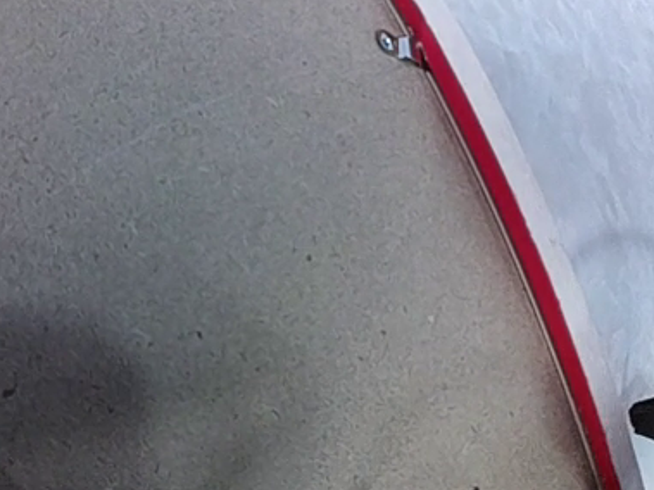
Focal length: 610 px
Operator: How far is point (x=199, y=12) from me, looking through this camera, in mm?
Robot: 136 mm
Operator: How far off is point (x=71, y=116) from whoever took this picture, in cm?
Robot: 11.2 cm
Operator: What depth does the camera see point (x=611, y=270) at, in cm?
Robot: 24.5 cm
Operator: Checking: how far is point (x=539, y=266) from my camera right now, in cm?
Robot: 18.3 cm
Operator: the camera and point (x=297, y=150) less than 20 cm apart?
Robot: yes
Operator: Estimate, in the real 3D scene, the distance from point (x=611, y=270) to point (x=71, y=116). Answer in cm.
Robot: 22.2 cm
